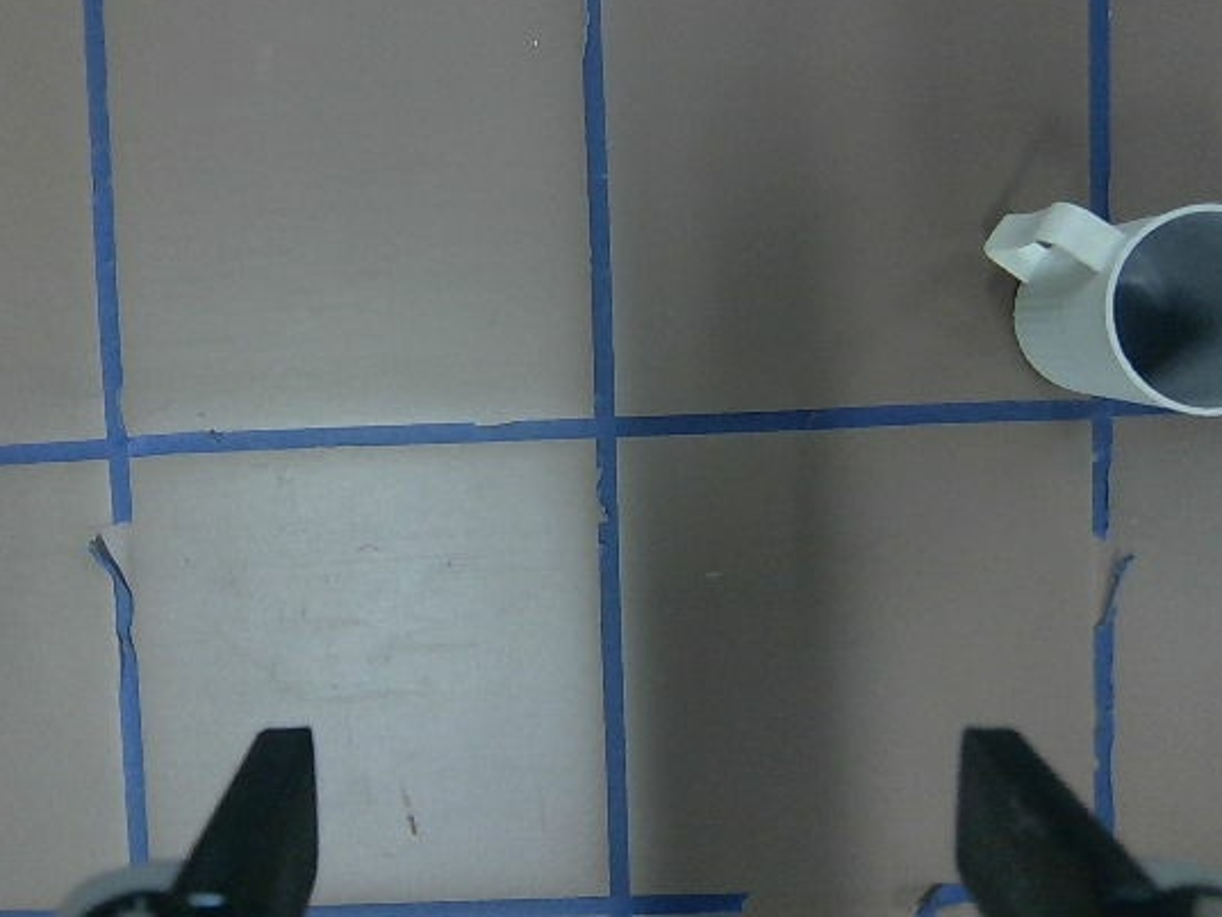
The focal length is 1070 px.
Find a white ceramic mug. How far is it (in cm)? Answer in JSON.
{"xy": [1145, 312], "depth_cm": 50.8}
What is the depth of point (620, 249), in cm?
51.0
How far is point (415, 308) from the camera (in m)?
0.514
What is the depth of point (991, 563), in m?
0.521
